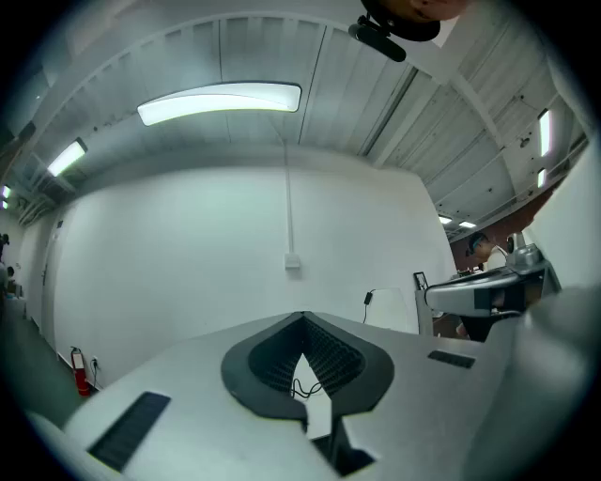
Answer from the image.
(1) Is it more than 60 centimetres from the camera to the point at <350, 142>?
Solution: Yes.
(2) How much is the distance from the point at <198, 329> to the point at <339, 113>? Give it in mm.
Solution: 1971 millimetres.
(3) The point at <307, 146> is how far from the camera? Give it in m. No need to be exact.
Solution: 1.33 metres.
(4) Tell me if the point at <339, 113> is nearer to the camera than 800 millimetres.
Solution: No.
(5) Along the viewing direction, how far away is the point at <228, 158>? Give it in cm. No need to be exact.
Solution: 111 centimetres.
